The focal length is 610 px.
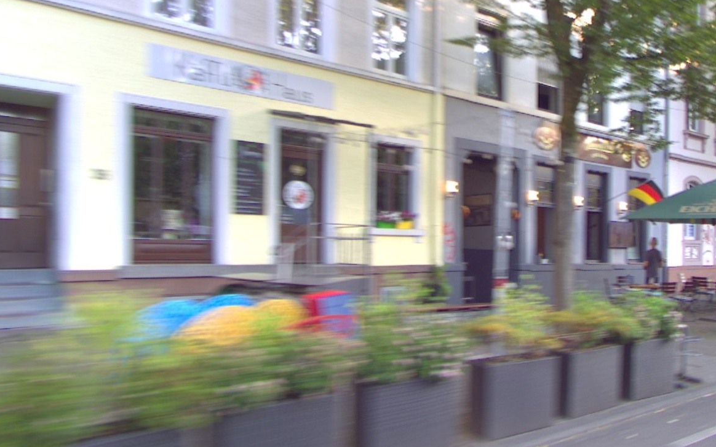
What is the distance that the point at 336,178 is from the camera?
11.8 metres

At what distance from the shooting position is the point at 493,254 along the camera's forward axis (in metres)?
15.3

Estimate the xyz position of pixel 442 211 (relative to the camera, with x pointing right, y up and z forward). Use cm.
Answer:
(186, 26, 1319)

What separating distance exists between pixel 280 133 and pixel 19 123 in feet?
16.7

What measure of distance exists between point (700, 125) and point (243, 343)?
19653mm

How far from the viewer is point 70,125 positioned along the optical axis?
935 cm

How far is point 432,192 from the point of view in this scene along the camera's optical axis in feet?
42.9

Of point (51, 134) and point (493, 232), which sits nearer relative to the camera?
point (51, 134)

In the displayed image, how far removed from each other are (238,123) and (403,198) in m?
4.03

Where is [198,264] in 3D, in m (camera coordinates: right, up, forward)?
(-2.52, -0.63, 10.18)

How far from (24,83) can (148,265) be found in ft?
9.42

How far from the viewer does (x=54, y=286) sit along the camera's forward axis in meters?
9.58

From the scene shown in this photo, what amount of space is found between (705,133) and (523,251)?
395 inches

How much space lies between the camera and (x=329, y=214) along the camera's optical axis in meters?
11.7

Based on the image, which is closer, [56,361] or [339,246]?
[56,361]

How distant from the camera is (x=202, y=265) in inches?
402

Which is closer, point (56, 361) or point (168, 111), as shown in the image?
point (56, 361)

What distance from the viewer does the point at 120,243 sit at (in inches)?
381

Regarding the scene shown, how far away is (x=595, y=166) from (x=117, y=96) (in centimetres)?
1197

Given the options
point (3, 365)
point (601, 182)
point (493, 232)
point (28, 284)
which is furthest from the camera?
point (601, 182)

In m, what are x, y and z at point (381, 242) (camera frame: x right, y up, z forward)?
(0.48, -0.38, 12.32)

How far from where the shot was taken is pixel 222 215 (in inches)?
415

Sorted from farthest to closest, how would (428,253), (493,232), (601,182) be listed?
(601,182) > (493,232) > (428,253)
